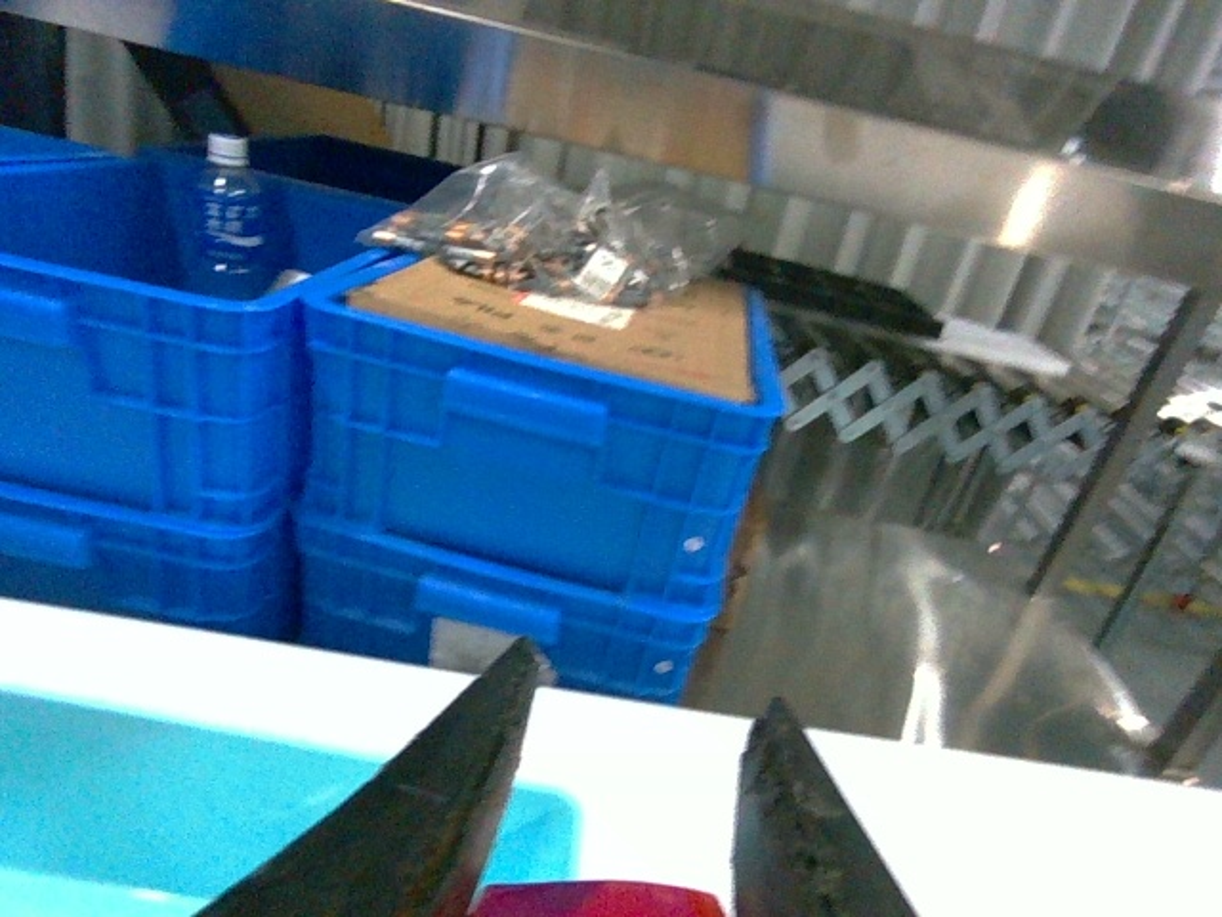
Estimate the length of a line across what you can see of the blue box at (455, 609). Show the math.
Physical size ≈ 29.3 cm
Endpoints: (302, 576), (691, 662)
Size in pixels = sqrt((691 - 302)^2 + (662 - 576)^2) = 398 px
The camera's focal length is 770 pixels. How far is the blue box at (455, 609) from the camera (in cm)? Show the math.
Depth = focal length * physical size / size in pixels = 770 * 29.3 / 398 = 56.7 cm
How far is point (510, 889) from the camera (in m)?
0.10
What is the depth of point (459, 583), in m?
0.54
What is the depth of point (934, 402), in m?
1.41
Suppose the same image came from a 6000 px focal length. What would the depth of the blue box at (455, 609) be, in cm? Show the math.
Depth = focal length * physical size / size in pixels = 6000 * 29.3 / 398 = 441.7 cm
